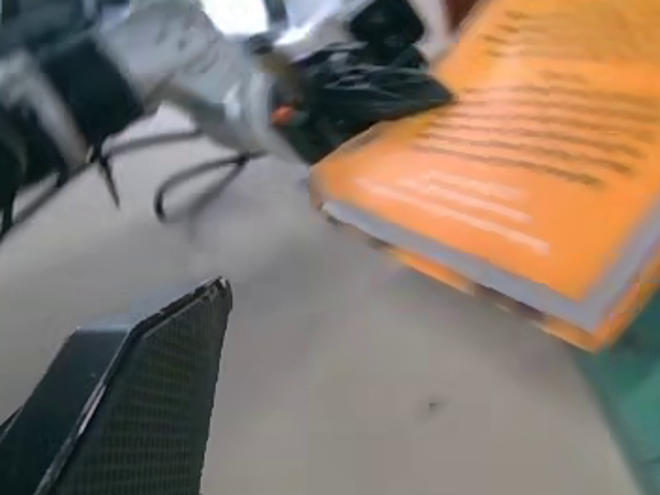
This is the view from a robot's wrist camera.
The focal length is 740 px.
Query: distance camera the tilted book located at (636,92)
Roughly is fine.
Result: 277 mm, roughly.
Query: What is the direct line distance between the surface at (419,62) and the tilted book located at (636,92)? Roughly is fine.
Result: roughly 159 mm
Query: From where this photo was taken, how far away is the surface at (630,179)? Roughly is fine.
Result: It's 249 mm away.
Query: What distance is the surface at (355,173) from the camera at? Roughly is fine.
Result: It's roughly 339 mm from the lens.
Query: is the surface at (569,186) closer than 400 mm to the camera
(Y/N)
Result: Y.
